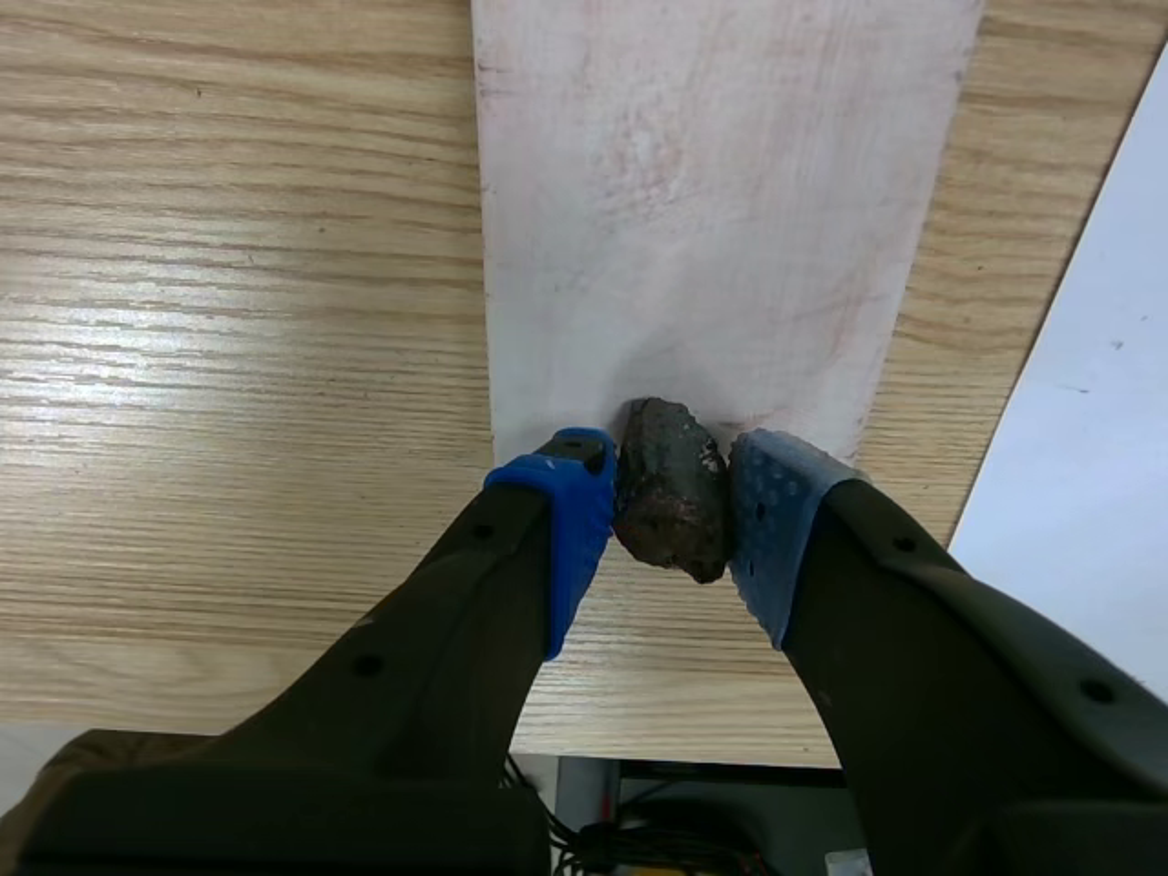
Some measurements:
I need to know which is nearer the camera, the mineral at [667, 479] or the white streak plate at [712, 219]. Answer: white streak plate
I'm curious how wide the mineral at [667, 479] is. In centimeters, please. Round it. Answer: 2
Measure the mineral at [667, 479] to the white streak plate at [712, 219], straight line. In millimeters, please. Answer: 44
